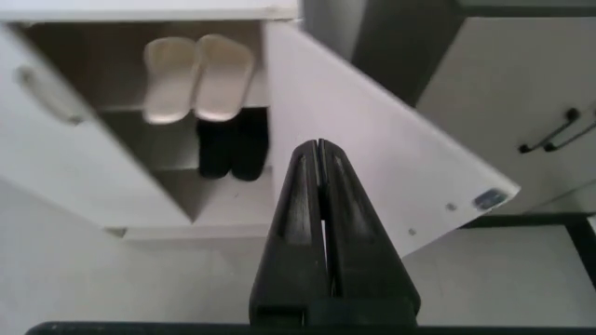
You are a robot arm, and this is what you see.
**Question:** From the camera's point of view, is the open door at (373, 159) or the spot at pixel (467, 282) farther away?
**Answer:** Of the spot at pixel (467, 282) and the open door at (373, 159), the more remote from the camera is the spot at pixel (467, 282).

**Question:** I'd like the distance from the camera to the spot at pixel (324, 95). [cm]
**Answer:** The spot at pixel (324, 95) sits 32.7 cm from the camera.

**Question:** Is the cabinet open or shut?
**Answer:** The cabinet is open, with its doors swung outward.

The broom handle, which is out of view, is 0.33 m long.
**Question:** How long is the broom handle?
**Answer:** 0.33 m

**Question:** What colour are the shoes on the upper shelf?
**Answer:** They are a pale cream or off-white colour.

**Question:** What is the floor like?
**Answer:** The floor is a smooth, pale grey surface.

